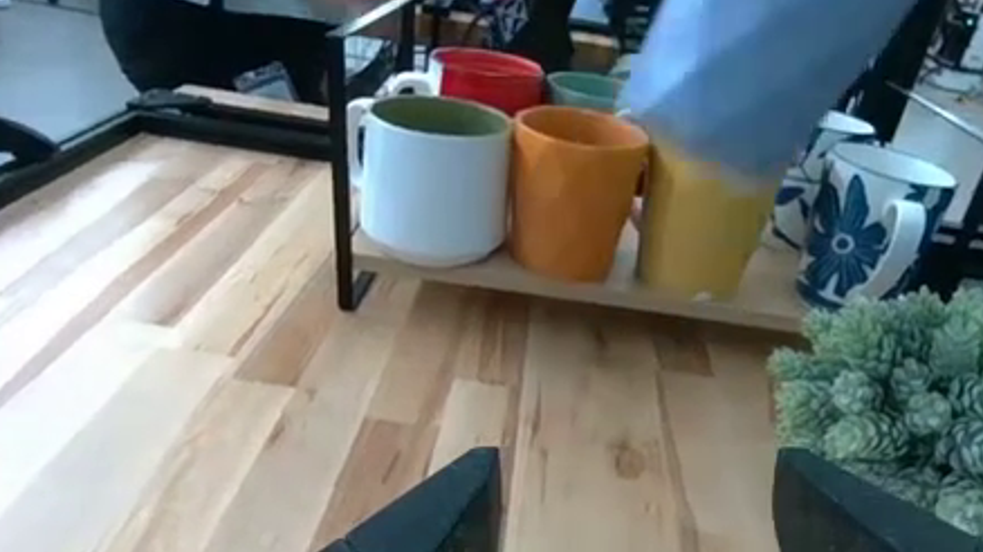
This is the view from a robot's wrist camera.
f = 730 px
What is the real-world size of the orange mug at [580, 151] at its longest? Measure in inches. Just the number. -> 4.7
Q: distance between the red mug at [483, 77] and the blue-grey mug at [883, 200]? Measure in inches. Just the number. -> 12.0
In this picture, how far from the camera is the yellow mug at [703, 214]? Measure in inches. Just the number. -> 18.6
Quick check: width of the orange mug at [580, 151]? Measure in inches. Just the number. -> 3.1
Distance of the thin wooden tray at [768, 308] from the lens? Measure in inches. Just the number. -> 20.4
